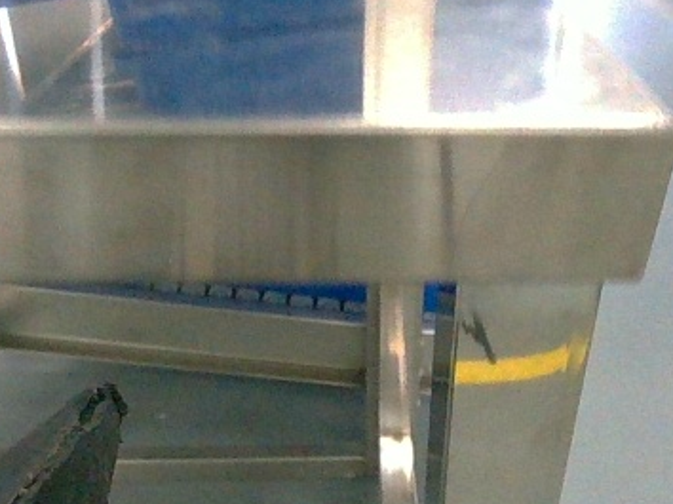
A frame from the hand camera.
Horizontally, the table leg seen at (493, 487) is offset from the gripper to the right.
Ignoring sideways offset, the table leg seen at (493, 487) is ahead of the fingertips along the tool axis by 9.0 centimeters.
